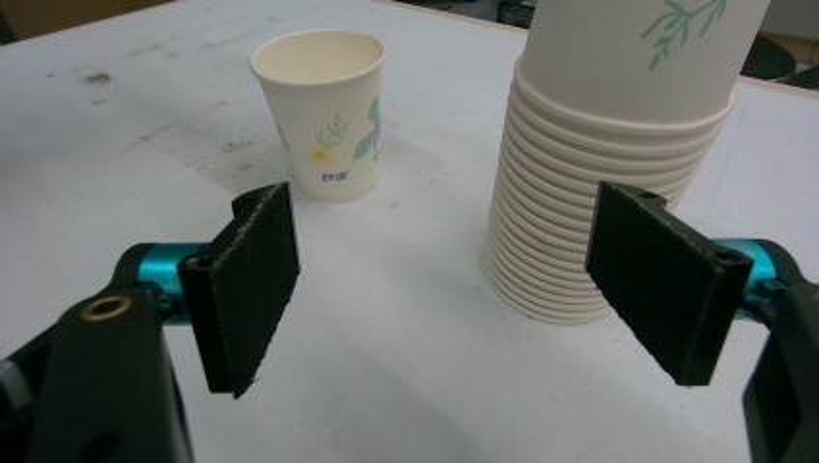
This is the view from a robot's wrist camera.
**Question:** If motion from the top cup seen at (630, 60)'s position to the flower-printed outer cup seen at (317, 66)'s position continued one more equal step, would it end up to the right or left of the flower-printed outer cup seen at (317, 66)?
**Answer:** left

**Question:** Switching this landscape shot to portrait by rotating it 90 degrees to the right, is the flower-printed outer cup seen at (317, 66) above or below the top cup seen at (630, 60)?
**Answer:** above

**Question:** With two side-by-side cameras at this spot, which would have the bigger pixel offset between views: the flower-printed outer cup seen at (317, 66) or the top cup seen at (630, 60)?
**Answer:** the top cup

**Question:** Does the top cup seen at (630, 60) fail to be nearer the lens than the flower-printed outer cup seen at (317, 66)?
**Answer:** no

